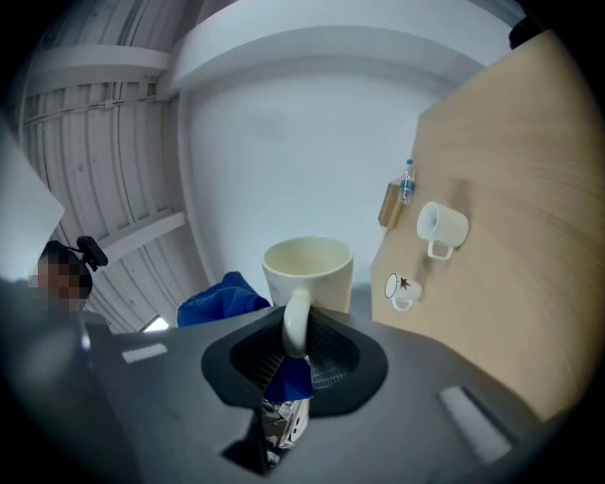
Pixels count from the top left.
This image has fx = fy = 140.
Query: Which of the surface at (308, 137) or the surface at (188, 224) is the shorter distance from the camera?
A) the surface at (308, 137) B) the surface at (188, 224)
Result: A
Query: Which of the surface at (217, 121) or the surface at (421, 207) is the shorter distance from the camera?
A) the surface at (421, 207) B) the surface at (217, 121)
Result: A
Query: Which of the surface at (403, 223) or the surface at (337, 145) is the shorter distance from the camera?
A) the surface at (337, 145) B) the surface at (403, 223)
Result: B
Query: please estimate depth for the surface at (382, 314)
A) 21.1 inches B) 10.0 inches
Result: A
